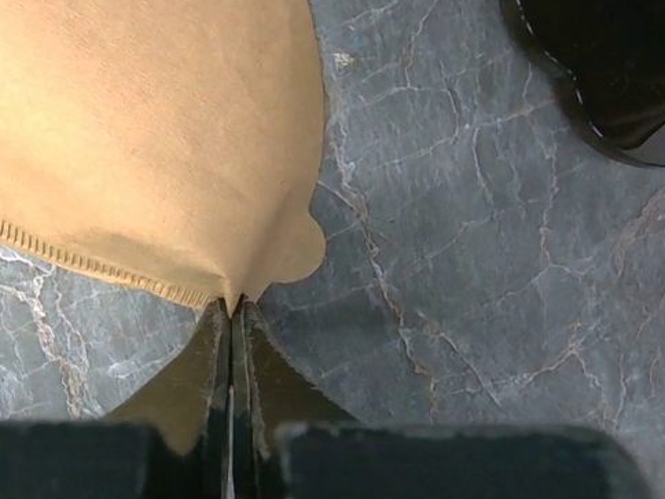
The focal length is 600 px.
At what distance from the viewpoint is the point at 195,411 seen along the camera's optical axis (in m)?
0.079

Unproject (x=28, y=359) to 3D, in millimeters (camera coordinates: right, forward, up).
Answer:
(-80, 145, -29)

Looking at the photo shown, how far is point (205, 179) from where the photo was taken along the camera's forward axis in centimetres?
12.7

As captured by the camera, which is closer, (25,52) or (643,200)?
(25,52)

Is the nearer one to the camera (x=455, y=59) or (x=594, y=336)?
(x=455, y=59)

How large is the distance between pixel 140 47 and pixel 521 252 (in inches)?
4.17

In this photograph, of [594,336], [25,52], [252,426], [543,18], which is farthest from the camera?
[594,336]

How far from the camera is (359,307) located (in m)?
0.157

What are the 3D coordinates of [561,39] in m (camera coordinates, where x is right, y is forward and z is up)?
(0.051, 0.145, 0.048)

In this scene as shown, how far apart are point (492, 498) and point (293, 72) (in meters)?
0.115

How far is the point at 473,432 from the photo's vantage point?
0.035 metres

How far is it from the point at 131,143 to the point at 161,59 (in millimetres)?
19

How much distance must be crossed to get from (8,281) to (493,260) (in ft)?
0.407

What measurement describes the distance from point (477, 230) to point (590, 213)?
29 mm

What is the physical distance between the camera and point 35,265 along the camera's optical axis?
14.0 cm

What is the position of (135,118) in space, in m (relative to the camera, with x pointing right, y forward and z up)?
(-0.043, 0.124, 0.028)

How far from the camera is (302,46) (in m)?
0.136

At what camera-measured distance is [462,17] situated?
0.145 metres

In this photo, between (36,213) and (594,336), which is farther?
(594,336)

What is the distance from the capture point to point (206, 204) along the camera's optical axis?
12.8 centimetres

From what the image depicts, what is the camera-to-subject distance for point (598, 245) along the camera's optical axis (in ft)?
0.537

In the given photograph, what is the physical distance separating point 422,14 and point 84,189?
0.088m

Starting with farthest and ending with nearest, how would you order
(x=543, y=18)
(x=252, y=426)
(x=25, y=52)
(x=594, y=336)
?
(x=594, y=336), (x=543, y=18), (x=25, y=52), (x=252, y=426)
